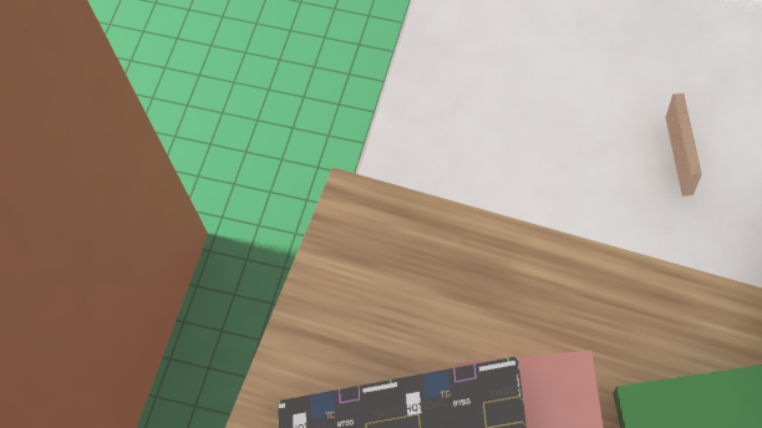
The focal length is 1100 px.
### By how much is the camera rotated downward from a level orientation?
63 degrees

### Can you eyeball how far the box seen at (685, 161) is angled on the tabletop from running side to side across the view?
85 degrees

